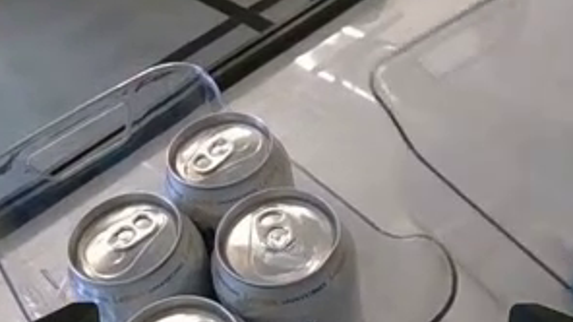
Give me the depth of point (482, 158). I need it in m.
=> 0.460 m
Give me the depth of point (97, 35). I need it in m.
=> 2.443 m
Give me the depth of point (47, 214). I need it in m.
=> 0.486 m
Give me the depth of point (182, 297). I need it in m.
=> 0.260 m
Give me the depth of point (45, 233). I need it in m.
=> 0.472 m
Give me the depth of point (264, 14). I need it in m.
=> 2.380 m
At what distance from the camera does point (281, 289) appear, in m?
=> 0.260 m
